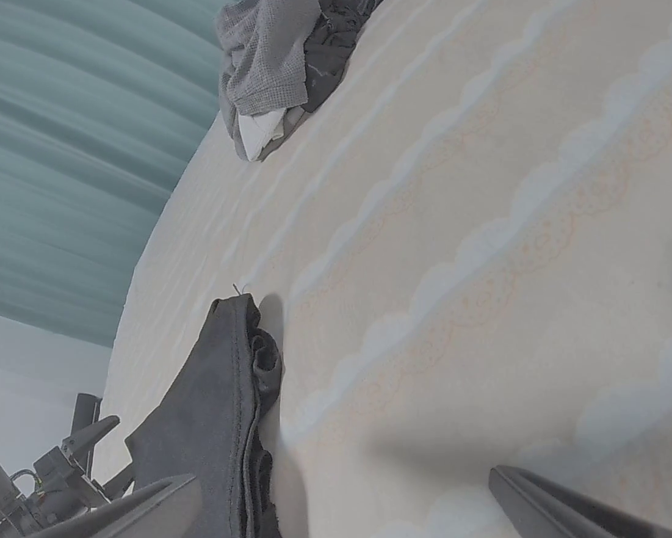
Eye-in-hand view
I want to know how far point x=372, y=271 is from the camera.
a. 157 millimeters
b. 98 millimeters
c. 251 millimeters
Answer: a. 157 millimeters
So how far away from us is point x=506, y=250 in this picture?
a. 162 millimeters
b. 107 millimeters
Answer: b. 107 millimeters
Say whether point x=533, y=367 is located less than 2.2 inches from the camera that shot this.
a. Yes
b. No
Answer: b. No
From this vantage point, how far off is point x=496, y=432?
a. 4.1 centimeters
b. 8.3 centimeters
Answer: b. 8.3 centimeters
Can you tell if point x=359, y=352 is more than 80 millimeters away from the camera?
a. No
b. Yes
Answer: b. Yes
